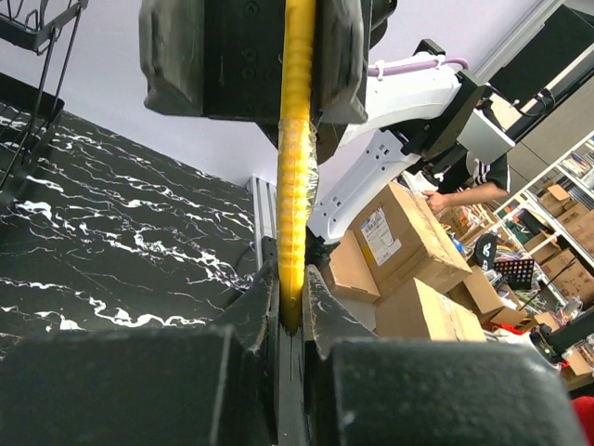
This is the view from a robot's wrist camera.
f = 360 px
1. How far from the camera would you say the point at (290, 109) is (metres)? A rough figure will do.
It's about 0.11 m away.
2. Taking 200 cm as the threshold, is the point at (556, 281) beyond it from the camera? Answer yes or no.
Yes.
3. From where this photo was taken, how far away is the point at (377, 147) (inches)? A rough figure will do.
Its depth is about 20 in.
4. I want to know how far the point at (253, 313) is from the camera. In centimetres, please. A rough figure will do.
9 cm.
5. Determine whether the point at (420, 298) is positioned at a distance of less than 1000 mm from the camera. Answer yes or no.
Yes.
